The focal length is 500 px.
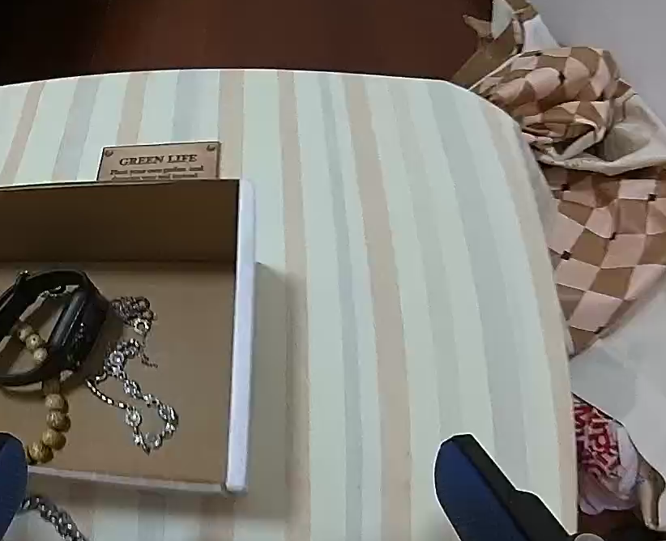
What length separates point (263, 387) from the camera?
23.0 cm

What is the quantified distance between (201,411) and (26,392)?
0.092 m

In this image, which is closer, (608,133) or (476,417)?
(476,417)

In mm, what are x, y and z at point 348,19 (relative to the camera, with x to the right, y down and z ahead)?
(60, -585, 1068)

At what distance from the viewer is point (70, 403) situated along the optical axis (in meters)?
0.212

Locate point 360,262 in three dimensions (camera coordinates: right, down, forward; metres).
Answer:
(0.015, -0.004, 0.266)

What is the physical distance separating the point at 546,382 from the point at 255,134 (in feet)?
0.726

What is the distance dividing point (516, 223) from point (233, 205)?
6.91 inches

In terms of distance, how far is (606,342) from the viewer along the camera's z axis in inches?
23.23

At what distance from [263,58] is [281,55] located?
39mm

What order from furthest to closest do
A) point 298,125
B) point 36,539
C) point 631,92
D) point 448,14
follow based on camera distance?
1. point 448,14
2. point 631,92
3. point 298,125
4. point 36,539

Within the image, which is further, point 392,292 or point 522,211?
point 522,211

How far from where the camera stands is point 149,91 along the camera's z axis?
1.002 feet

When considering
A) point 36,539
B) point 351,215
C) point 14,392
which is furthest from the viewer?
point 351,215

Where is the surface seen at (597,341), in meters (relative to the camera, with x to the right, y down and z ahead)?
(0.355, 0.086, 0.591)

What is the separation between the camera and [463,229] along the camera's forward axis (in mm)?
284

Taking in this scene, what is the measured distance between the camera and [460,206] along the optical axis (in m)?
0.291

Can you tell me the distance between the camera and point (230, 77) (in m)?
0.317

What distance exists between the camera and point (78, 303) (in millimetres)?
201

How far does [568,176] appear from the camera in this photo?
0.655 m

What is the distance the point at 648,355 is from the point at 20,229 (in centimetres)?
69.8

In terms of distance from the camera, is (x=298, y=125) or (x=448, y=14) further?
(x=448, y=14)

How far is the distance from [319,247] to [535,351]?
0.132 meters
